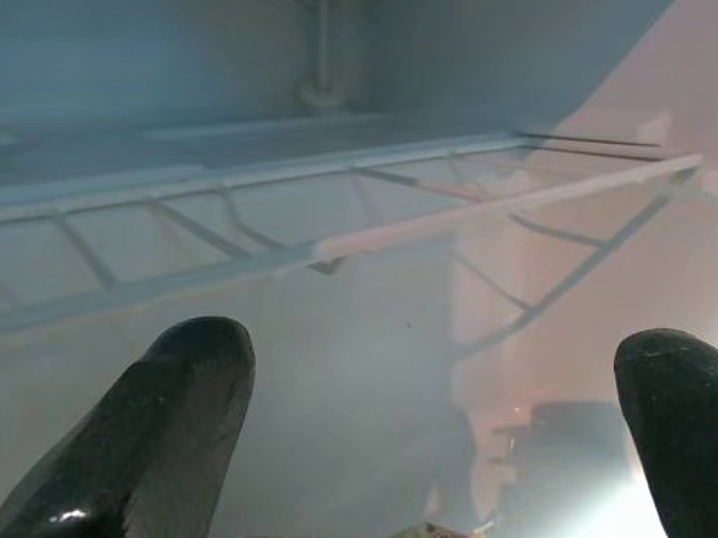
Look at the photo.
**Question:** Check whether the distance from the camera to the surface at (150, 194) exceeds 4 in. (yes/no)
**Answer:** Yes.

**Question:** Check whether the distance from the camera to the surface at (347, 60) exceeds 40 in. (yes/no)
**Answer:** No.

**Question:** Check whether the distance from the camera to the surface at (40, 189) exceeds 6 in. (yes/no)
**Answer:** Yes.

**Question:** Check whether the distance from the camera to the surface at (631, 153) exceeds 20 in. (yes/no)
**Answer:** No.

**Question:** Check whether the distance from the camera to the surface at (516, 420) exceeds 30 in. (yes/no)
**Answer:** No.

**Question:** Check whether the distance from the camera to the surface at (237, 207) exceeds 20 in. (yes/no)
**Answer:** No.

